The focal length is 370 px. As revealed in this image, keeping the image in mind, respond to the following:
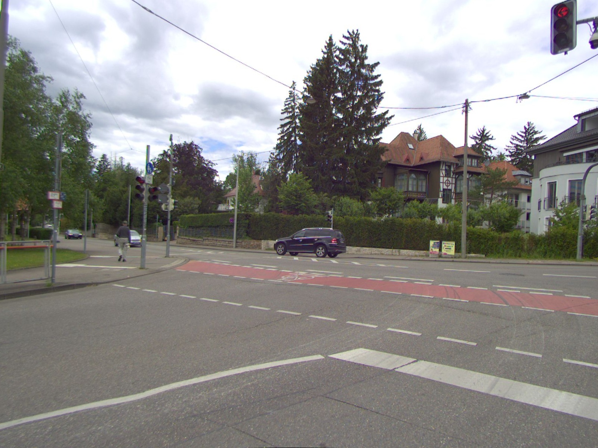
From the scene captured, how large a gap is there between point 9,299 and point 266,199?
62.5 meters

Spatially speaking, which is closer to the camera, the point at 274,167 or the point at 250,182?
the point at 250,182

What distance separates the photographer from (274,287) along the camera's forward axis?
352 inches

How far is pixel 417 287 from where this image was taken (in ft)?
29.6

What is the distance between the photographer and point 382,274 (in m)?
11.7

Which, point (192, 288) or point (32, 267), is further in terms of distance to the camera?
point (32, 267)

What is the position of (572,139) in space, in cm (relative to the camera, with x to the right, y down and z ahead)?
(2527, -752, 3439)

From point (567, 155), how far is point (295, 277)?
3607 cm

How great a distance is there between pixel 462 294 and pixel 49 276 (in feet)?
32.8

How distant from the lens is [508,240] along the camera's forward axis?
80.6ft

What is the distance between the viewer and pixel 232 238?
1363 inches

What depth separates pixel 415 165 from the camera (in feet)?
180

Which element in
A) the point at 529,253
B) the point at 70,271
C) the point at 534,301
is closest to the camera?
the point at 534,301

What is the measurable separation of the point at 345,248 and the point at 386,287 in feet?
46.6

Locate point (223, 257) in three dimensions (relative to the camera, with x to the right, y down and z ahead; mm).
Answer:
(-3647, 1541, 17783)

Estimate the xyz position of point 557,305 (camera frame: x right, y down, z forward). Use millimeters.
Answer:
(4915, 1503, 7046)

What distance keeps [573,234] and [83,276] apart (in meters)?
27.1

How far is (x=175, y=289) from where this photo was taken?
8727 millimetres

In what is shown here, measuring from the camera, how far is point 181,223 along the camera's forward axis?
141 feet

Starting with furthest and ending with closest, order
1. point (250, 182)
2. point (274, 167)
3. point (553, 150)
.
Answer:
point (274, 167) → point (250, 182) → point (553, 150)

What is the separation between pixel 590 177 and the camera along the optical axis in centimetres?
3081

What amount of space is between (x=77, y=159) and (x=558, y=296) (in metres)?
21.5

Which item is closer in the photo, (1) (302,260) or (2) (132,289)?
(2) (132,289)
